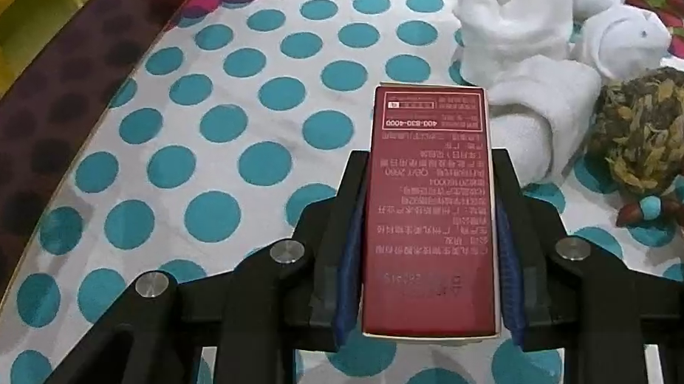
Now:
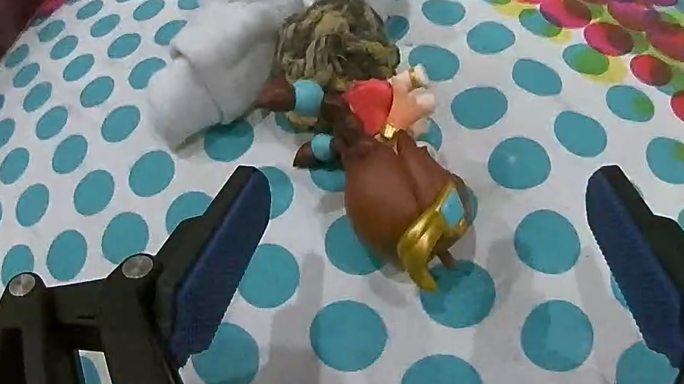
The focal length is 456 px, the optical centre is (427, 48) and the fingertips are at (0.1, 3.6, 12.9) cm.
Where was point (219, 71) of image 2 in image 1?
[567, 132]
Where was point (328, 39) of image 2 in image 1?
out of view
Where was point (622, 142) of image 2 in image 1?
out of view
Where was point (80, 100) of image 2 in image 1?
[304, 138]
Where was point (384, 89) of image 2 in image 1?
out of view
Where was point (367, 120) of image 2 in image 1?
out of view
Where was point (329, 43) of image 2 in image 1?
out of view
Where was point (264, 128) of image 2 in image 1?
[571, 188]
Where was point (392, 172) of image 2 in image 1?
out of view
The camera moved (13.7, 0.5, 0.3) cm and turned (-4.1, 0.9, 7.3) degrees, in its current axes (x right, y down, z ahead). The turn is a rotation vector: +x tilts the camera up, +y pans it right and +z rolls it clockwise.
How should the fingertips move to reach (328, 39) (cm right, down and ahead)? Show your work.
Match in image 1: out of view, so can't triangulate
Depth ~ 15.4 cm
Right of the camera = (x - centre x) * depth / focal length = (328 - 427) * 15.4 / 456 = -3.3 cm
Down from the camera = (y - centre y) * depth / focal length = (39 - 48) * 15.4 / 456 = -0.3 cm
From the fingertips = (right, down, depth) - fingertips = (-3.3, -0.3, 15.4) - (0.1, 3.6, 12.9) = (-3.4, -3.9, 2.5) cm
If I closed now, would that point be between the fingertips? no
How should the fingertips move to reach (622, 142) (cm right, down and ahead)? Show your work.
Match in image 1: out of view, so can't triangulate
Depth ~ 17.7 cm
Right of the camera ~ 8.2 cm
Down from the camera ~ 4.0 cm
From the fingertips = (right, down, depth) - fingertips = (8.2, 4.0, 17.7) - (0.1, 3.6, 12.9) = (8.1, 0.4, 4.8) cm
If I closed now, would that point be between the fingertips? no
